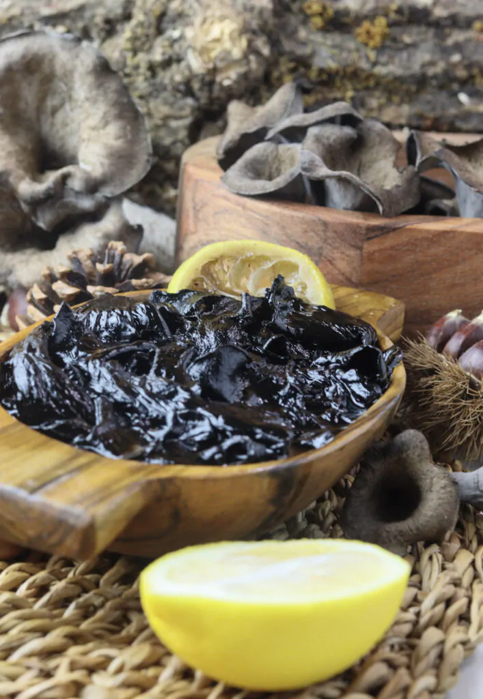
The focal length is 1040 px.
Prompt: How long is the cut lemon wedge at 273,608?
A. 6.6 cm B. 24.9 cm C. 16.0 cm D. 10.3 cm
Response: A

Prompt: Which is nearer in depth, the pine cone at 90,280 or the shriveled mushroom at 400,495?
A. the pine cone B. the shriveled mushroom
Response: B

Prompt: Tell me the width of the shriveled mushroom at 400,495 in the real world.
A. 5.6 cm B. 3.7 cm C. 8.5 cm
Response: B

